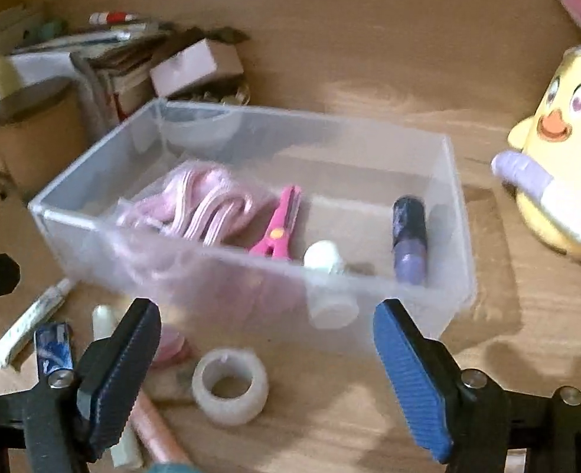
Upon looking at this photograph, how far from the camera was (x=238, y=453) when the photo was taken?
0.165m

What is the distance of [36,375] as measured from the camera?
0.185 metres

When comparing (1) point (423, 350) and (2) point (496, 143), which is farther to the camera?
(2) point (496, 143)

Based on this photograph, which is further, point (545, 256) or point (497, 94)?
point (497, 94)

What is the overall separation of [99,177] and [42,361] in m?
0.142

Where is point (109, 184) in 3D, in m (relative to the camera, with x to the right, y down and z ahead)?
(-0.143, -0.040, 0.261)

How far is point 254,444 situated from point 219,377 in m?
0.044

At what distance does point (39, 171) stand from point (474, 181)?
42.0cm

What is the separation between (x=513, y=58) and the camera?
0.925 feet

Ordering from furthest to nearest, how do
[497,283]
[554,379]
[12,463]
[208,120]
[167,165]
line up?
[167,165]
[208,120]
[497,283]
[554,379]
[12,463]

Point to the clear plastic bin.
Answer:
(426, 318)

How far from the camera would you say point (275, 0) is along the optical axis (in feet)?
1.028

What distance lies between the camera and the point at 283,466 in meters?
0.160

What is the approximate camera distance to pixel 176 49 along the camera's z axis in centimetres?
30.4

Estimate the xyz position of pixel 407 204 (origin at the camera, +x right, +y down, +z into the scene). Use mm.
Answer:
(89, -23, 265)

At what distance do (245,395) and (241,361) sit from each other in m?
0.022

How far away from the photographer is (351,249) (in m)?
0.274

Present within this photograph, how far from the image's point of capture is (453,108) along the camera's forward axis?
0.339m
